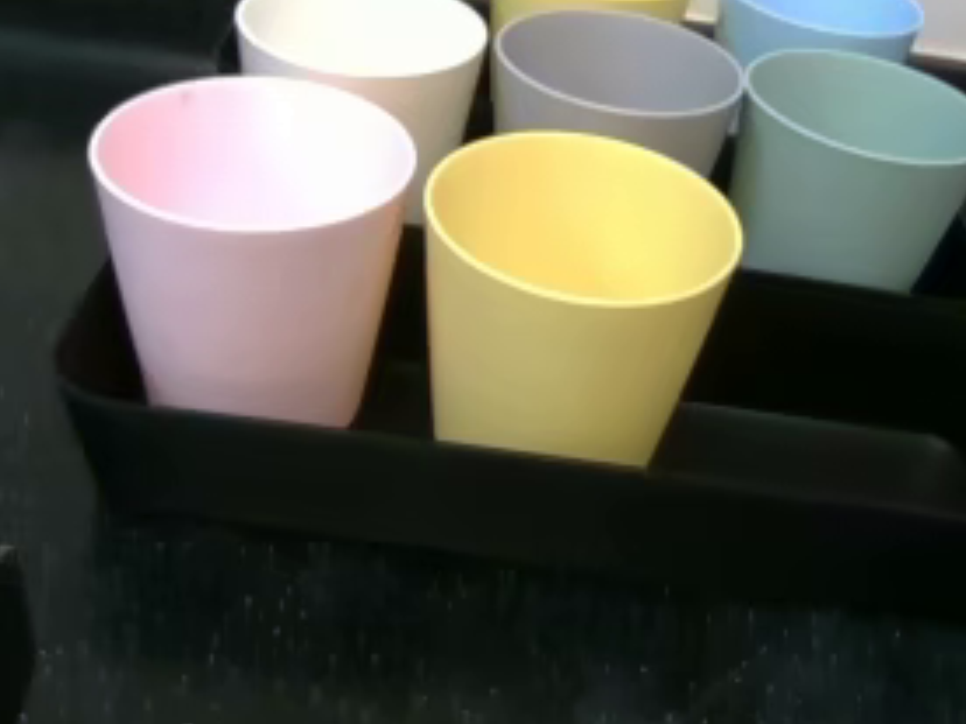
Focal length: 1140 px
need width of the yellow cup @ column 582, row 260
[millimetres]

68

Give the 3D distance separating the yellow cup @ column 582, row 260 and the pink cup @ column 257, row 169. [millimetres]

94

Depth to the yellow cup @ column 582, row 260, please. [millimetres]

324

